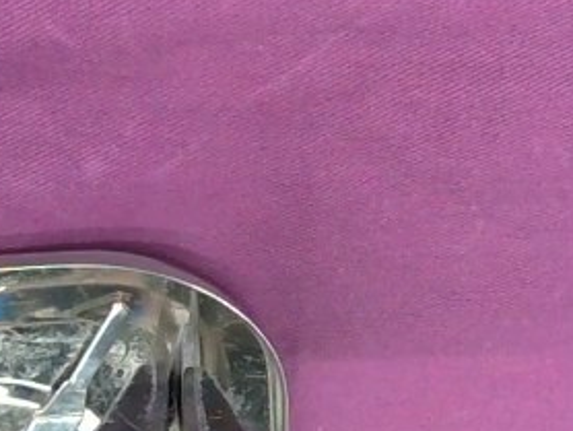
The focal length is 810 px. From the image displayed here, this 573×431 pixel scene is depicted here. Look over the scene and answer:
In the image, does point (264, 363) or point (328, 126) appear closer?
point (328, 126)

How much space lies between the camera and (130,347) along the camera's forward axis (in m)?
0.152

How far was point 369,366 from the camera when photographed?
0.527 ft

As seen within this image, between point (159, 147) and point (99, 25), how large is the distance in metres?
0.022

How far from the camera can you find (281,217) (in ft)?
0.462

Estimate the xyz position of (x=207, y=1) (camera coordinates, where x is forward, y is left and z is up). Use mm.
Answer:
(121, 12, 31)

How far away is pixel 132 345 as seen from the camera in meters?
0.152

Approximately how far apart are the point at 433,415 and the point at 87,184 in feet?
0.284

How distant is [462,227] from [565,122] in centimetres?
2.3

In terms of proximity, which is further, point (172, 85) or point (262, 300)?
point (262, 300)

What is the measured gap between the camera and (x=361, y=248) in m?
0.146

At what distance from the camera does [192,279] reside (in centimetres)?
14.3

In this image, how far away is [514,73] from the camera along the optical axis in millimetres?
133

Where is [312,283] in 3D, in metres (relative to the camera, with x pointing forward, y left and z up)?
(0.149, -0.004, -0.012)

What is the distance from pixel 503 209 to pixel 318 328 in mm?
39

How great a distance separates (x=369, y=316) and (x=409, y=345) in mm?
11

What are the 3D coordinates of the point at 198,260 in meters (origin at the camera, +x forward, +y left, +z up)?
(0.143, 0.016, -0.008)

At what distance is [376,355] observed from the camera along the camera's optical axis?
15.9 centimetres

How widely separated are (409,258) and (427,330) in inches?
0.70

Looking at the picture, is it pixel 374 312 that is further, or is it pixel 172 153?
pixel 374 312

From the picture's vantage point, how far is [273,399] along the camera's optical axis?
159 mm
